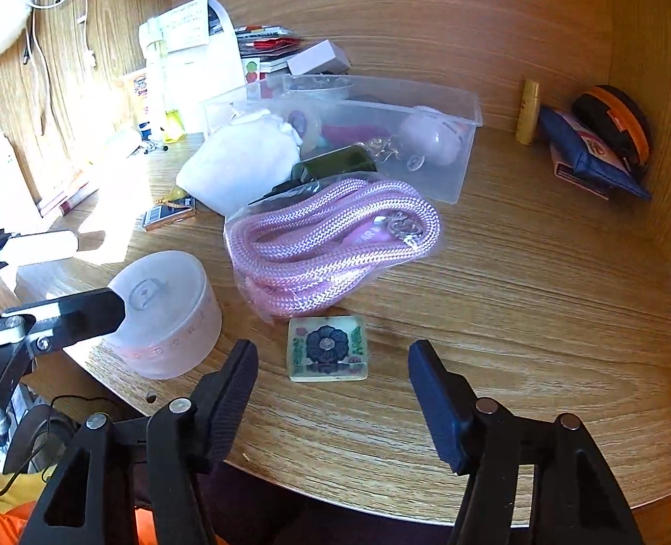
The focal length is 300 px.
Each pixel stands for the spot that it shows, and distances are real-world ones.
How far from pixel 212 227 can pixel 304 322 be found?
0.417 feet

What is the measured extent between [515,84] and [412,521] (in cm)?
51.8

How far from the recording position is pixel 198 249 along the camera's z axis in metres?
0.20

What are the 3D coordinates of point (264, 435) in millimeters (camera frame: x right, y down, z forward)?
(-29, 67, 109)

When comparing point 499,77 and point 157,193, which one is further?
point 499,77

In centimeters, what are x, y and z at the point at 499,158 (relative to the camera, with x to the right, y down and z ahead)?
(19.9, -13.8, 31.1)

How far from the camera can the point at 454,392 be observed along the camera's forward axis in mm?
78

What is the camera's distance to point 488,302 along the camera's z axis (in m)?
0.16

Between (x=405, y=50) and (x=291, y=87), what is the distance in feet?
0.61

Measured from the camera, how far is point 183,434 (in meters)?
0.06

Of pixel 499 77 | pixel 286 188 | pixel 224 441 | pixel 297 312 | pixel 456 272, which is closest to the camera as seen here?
pixel 224 441

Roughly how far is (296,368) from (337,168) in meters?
0.14

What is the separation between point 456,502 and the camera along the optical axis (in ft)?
0.28

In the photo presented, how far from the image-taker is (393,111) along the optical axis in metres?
0.19

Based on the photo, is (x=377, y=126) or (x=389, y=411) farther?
(x=377, y=126)

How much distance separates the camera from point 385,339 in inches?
5.61

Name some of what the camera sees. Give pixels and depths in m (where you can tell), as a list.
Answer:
- blue pouch (591,159)
- orange-trimmed case (618,115)
- bagged pink rope (331,245)
- square flower tile (327,349): 0.126 m

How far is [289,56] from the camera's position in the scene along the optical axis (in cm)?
37.0
